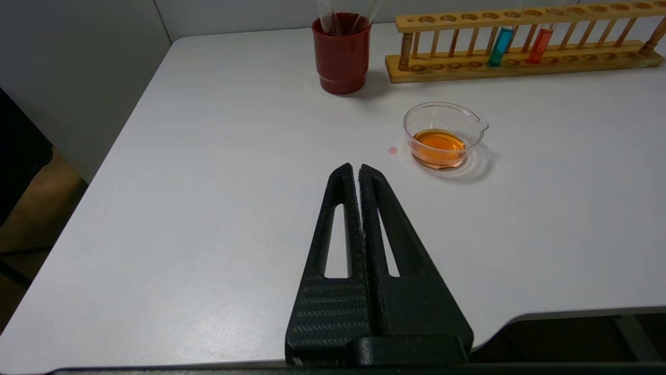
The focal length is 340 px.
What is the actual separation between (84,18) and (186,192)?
1.759 ft

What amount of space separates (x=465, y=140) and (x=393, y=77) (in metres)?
0.159

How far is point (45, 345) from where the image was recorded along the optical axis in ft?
0.912

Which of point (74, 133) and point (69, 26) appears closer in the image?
point (69, 26)

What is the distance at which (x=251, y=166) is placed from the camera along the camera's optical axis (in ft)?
1.338

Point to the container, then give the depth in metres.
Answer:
(443, 108), 0.419 metres

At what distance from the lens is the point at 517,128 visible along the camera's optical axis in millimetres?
424

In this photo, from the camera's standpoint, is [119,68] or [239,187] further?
[119,68]

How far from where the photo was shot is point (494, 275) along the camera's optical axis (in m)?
0.295

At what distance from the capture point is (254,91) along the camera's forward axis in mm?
517

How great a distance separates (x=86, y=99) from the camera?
0.795 meters

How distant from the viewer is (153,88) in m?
0.541

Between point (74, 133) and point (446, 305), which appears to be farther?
point (74, 133)

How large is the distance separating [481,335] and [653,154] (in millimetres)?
316

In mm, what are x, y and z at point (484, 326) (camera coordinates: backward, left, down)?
(-267, -124, 113)

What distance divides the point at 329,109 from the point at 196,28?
1.276ft

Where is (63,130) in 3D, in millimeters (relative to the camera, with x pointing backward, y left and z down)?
(-869, 695, -143)

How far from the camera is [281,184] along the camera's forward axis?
15.16 inches
